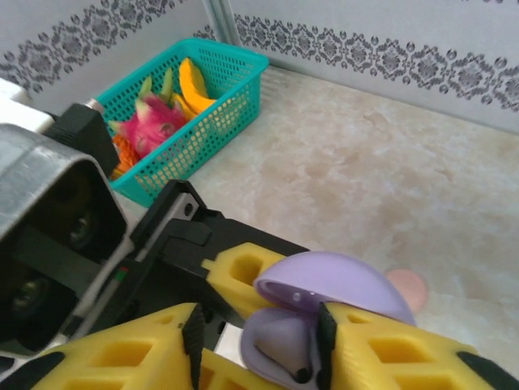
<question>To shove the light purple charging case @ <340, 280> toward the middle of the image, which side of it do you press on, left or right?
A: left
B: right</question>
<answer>B: right</answer>
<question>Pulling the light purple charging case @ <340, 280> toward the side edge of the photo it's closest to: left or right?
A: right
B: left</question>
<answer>A: right</answer>
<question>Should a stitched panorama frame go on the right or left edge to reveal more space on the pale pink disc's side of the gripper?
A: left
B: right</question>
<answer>B: right</answer>
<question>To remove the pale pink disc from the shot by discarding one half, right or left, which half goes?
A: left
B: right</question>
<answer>B: right</answer>
